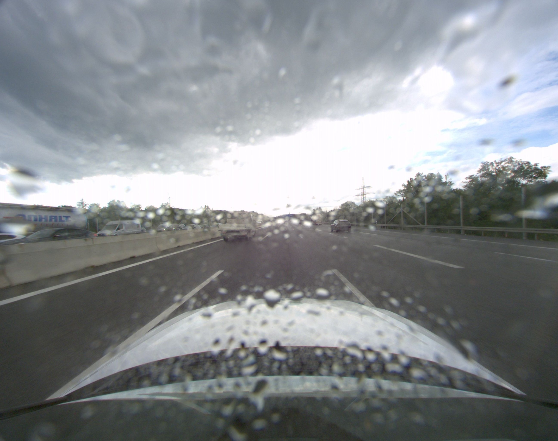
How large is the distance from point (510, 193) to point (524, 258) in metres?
43.9

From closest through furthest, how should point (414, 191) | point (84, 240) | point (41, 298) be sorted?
1. point (41, 298)
2. point (84, 240)
3. point (414, 191)

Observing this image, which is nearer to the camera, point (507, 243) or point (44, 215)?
point (507, 243)

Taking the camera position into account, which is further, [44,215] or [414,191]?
[414,191]

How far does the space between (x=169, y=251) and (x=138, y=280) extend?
20.8 feet

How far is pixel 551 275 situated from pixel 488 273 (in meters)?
1.29

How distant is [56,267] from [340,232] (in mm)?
22983

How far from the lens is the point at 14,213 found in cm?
1649

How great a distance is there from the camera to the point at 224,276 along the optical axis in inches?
232

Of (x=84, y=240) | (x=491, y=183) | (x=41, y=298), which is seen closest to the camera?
(x=41, y=298)

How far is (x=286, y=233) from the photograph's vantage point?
26554mm

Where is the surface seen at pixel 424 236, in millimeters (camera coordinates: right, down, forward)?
(12446, 1509, 18335)

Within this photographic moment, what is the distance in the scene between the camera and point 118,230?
88.7 feet

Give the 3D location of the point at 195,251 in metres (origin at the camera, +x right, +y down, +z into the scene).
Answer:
(-4.82, 1.74, 11.49)

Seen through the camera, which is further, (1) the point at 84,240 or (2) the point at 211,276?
(1) the point at 84,240

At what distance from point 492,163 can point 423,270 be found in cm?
5308

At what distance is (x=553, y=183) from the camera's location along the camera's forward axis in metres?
43.8

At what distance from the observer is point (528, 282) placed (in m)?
4.85

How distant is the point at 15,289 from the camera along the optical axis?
5.13m

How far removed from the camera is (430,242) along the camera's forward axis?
13470 millimetres

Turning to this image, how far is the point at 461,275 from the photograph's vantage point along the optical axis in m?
5.59

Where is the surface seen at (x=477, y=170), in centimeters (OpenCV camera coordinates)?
(3951, -970, 4235)

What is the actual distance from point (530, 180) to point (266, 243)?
52115 millimetres
